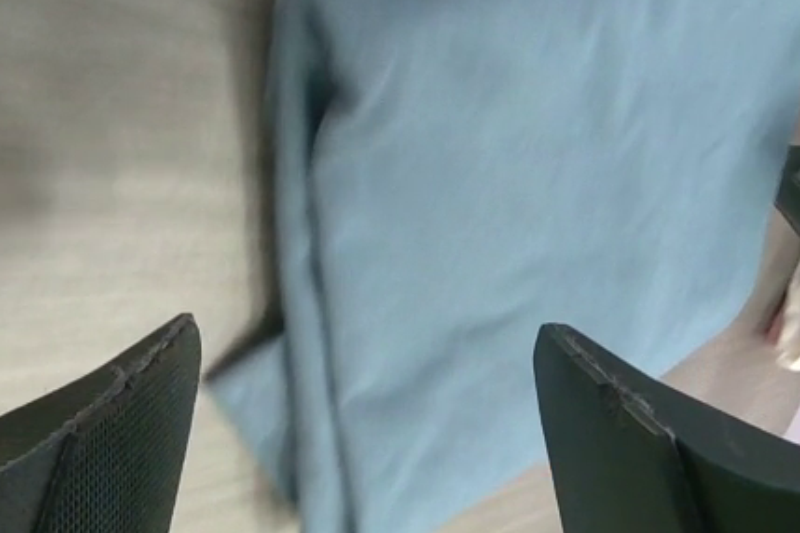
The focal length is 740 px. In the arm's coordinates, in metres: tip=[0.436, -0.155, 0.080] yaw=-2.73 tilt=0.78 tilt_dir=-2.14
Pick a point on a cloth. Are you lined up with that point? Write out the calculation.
Cloth: at (530, 131)
Spot straight below the gripper: (218, 226)
Error right in the picture ≈ 0.094 m
Error up in the picture ≈ 0.013 m
Picture right, in the arm's axes = (cos(yaw), sin(yaw)) = (cos(-2.73), sin(-2.73)) = (-0.916, -0.400)
Picture up, in the arm's axes = (-sin(yaw), cos(yaw)) = (0.400, -0.916)
Move = error right · picture right + error up · picture up = 0.094 · (-0.916, -0.400) + 0.013 · (0.400, -0.916) = (-0.081, -0.050) m
Target = tip + move = (0.436, -0.155) + (-0.081, -0.050) = (0.355, -0.205) m
Length of the move = √((-0.081)² + (-0.050)²) = 0.095 m
Lined up (within 0.02 m)? 0.095 ≥ 0.02, so no
